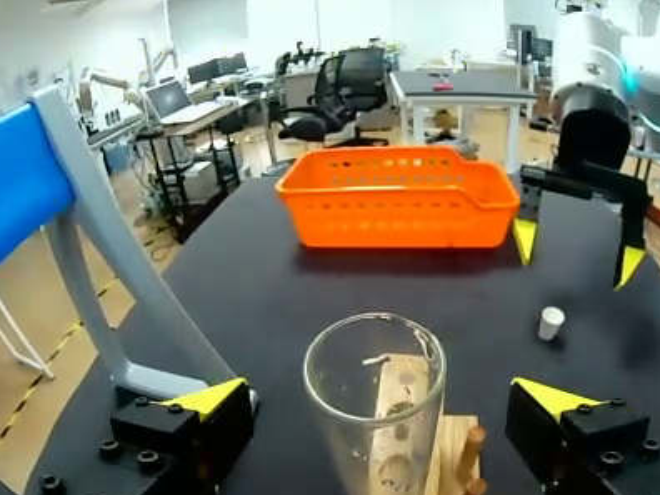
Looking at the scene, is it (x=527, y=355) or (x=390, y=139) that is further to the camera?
(x=390, y=139)

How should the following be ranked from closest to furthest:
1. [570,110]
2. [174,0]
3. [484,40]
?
[570,110] < [484,40] < [174,0]

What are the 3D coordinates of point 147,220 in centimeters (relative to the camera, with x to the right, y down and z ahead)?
(-147.6, -21.6, 257.4)

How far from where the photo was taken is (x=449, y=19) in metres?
3.969

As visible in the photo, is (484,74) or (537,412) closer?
(537,412)

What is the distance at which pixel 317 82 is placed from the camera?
2145 mm

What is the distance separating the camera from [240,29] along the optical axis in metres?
4.670

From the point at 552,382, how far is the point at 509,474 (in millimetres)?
96

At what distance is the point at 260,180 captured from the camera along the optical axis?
2.286 ft

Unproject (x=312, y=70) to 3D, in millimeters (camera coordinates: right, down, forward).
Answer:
(-238, -1928, 3534)

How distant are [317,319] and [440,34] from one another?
5083 mm

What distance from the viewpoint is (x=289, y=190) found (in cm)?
41.3

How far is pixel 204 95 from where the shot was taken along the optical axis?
4.734 meters

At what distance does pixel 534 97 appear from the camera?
1.434 meters

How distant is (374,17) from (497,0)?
5.879ft

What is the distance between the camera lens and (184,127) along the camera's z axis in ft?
5.624

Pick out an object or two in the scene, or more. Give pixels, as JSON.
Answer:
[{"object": "glass test tube", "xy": [375, 440]}]

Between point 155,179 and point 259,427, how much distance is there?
115.30 inches
